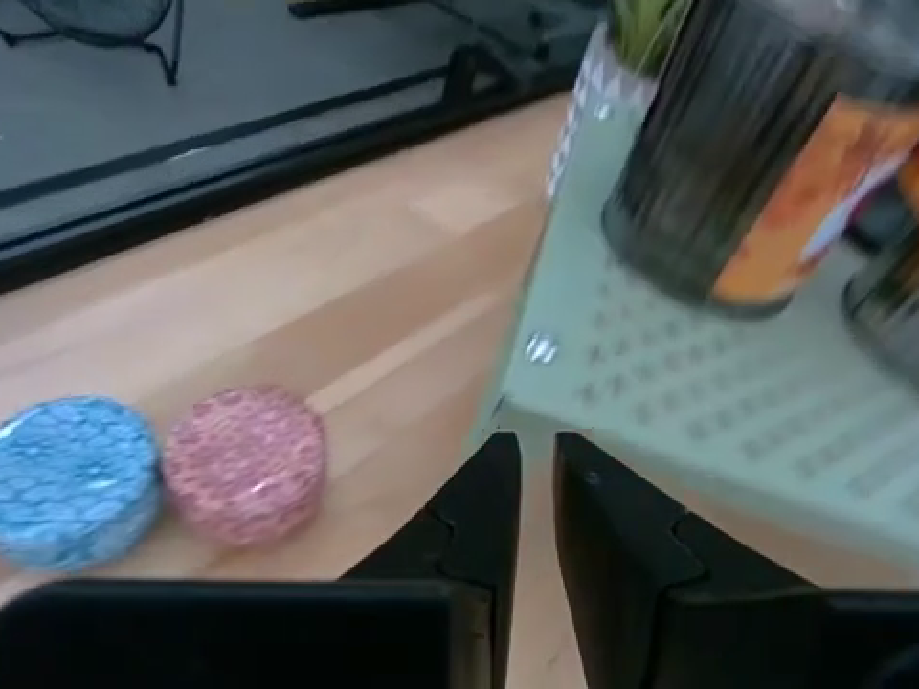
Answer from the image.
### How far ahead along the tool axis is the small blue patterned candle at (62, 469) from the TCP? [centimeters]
9.9cm.

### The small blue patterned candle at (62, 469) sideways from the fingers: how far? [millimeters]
Left 161mm.

